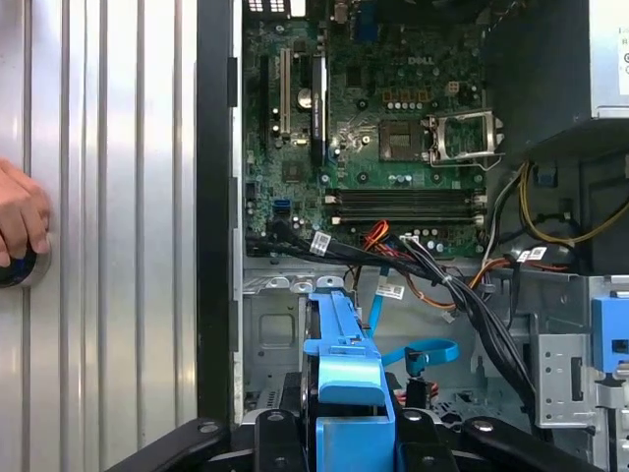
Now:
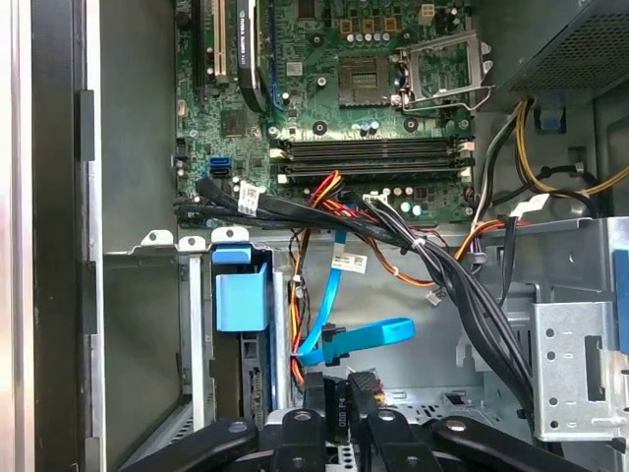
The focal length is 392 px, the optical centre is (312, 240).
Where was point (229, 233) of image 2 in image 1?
[329, 281]
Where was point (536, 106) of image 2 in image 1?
[535, 166]
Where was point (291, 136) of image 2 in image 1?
[339, 183]
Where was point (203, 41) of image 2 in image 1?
[268, 100]
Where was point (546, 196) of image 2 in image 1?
[544, 249]
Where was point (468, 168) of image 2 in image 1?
[481, 216]
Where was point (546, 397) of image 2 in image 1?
[544, 398]
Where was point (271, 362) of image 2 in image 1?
hidden
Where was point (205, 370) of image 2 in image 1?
[307, 377]
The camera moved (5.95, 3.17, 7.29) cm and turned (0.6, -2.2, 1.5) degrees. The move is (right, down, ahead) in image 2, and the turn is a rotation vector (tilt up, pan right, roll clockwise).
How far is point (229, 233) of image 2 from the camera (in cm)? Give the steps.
In image 1: (329, 281)
Lens distortion: small
Without the rotation = (329, 281) rotated by (-0.6, 2.2, -1.5) degrees = (345, 285)
Shift in x = 345 − 229 = 116 px
Pixels from centre = 345 − 312 = 33 px
Depth = (focal length × move right − pixels from centre × move ahead) / shift = (392 × 5.95 − 33 × 7.29) / 116 = (2332.4 − 240.57) / 116 = 2091.83 / 116 = 18.0 cm
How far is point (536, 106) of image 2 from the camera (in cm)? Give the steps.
In image 1: (535, 166)
Lens distortion: small
Without the rotation = (535, 166) rotated by (-0.6, 2.2, -1.5) degrees = (553, 162)
Shift in y = 162 − 106 = 56 px
Pixels from centre = 162 − 240 = -78 px
Depth = (focal length × move down − pixels from centre × move ahead) / shift = (392 × 3.17 − (-78) × 7.29) / 56 = (1242.64 − (-568.62)) / 56 = 1811.26 / 56 = 32.3 cm
